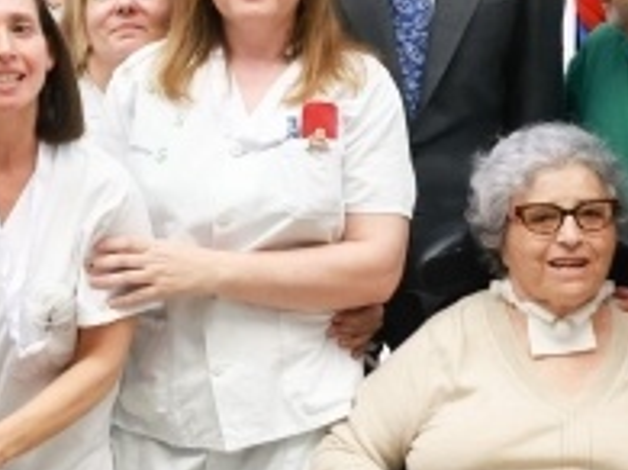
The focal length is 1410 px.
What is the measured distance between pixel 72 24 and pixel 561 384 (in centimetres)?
127

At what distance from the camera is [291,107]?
2489 mm

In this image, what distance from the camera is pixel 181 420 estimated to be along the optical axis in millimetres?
2518

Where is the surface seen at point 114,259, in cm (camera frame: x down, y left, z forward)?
(4, 31, 232)

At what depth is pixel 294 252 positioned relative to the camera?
2450 mm

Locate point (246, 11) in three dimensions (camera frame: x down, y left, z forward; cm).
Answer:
(-39, 12, 248)

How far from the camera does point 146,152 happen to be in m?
2.53

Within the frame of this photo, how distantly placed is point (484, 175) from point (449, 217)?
0.82 feet

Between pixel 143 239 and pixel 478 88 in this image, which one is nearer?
pixel 143 239

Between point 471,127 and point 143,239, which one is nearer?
point 143,239

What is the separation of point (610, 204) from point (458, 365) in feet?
1.30

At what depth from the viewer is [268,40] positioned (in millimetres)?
2556

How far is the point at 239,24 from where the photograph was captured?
2.53 metres

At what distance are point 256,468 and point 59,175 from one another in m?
0.62

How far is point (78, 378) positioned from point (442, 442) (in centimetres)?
62

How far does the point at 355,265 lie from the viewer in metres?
2.45

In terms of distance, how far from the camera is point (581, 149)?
99.7 inches

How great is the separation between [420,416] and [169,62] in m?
0.77

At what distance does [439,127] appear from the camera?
2814mm

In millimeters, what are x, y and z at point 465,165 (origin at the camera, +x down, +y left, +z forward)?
(-139, -305, 2826)
